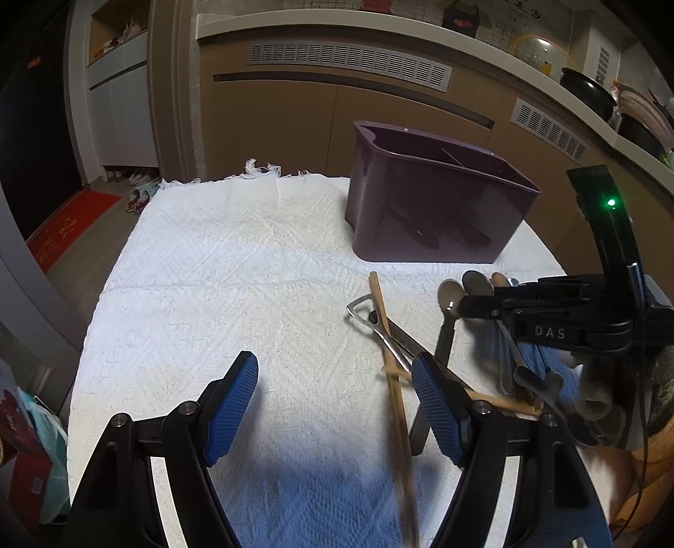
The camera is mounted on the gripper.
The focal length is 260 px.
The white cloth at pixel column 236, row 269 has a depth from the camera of 20.7cm.
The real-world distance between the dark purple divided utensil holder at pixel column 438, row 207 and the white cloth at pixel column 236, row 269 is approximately 17.5cm.
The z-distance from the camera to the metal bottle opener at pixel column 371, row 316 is 19.3cm.
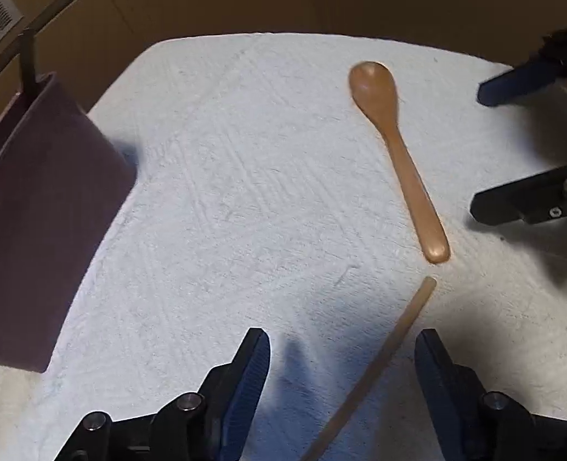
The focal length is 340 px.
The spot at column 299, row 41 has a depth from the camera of 25.6cm.
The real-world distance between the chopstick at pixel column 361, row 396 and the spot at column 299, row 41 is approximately 26.5cm.
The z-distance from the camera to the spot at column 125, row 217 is 22.1cm.
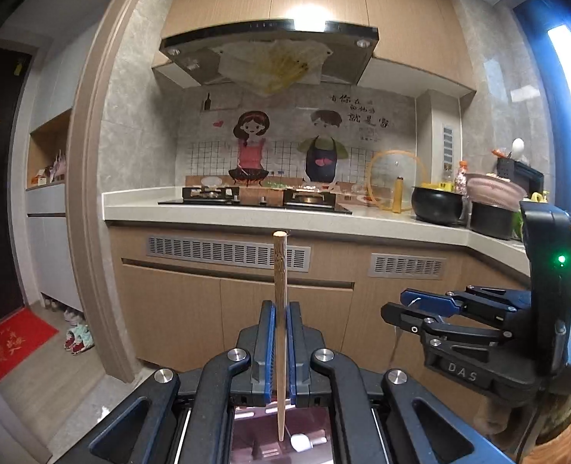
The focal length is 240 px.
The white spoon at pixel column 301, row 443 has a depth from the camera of 22.5cm.
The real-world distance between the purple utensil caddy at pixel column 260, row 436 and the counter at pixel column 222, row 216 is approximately 58.6cm.
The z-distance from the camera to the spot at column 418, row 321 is 14.8cm.
